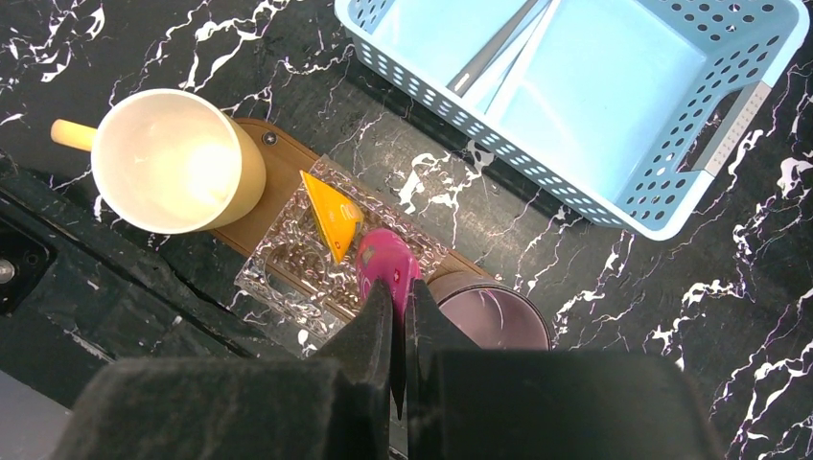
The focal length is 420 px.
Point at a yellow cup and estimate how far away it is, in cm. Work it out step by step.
Pixel: (176, 158)
Endpoints: (107, 204), (218, 110)
Apparent size = sqrt((218 - 107)^2 + (204 - 110)^2) = 145 px
Actual size: about 8.0 cm
Depth = focal length * actual size / apparent size = 420 * 8.0 / 145 = 23.2 cm
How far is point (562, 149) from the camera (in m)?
0.376
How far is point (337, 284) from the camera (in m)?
0.262
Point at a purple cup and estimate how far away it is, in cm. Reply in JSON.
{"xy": [489, 311], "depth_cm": 33.7}
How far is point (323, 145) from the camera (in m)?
0.363
